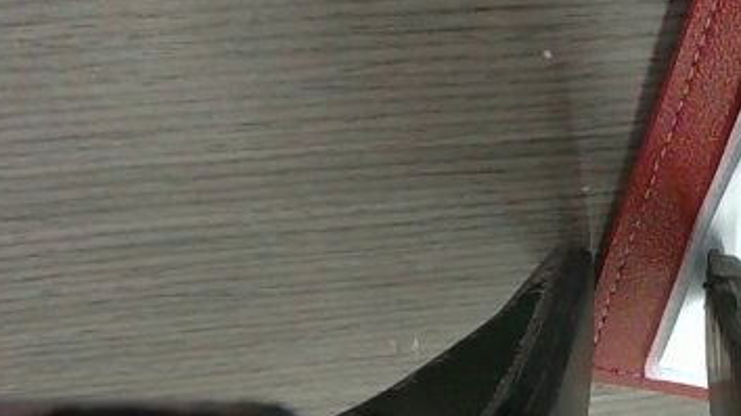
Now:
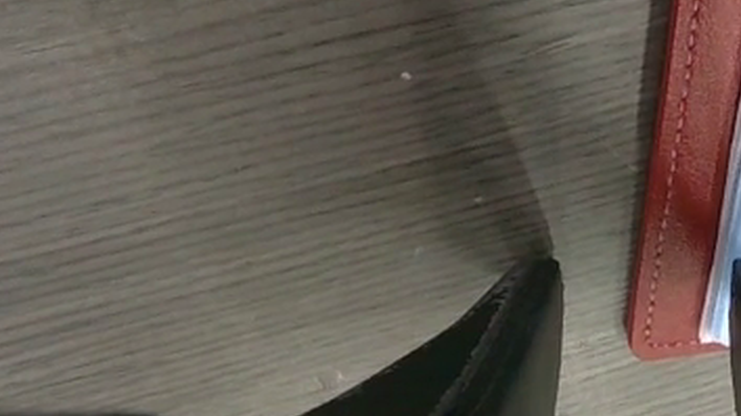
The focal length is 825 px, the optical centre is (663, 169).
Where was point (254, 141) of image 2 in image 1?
[398, 90]
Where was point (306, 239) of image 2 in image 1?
[420, 196]
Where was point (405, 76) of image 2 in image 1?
[546, 53]
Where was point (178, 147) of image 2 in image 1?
[331, 83]
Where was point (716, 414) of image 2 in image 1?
out of view
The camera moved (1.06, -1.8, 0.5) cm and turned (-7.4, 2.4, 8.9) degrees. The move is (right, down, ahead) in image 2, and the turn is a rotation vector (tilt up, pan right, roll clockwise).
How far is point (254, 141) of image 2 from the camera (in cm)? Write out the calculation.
Same point in image 1: (398, 90)
Lens distortion: small
Corrected for the turn = (398, 90) rotated by (7.4, -2.4, -8.9) degrees = (336, 25)
Disparity in y = 25 - 141 = -116 px
Pixels from centre = 25 - 169 = -144 px
Depth = (focal length × move down - pixels from centre × move ahead) / disparity = (825 × (-1.8) - (-144) × 0.5) / (-116) = (-1485 - (-72)) / (-116) = -1413 / (-116) = 12.2 cm
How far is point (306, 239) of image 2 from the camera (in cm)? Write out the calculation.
Same point in image 1: (420, 196)
Lens distortion: small
Corrected for the turn = (420, 196) rotated by (7.4, -2.4, -8.9) degrees = (381, 130)
Disparity in y = 130 - 239 = -109 px
Pixels from centre = 130 - 169 = -39 px
Depth = (focal length × move down - pixels from centre × move ahead) / disparity = (825 × (-1.8) - (-39) × 0.5) / (-109) = (-1485 - (-19.5)) / (-109) = -1465.5 / (-109) = 13.4 cm
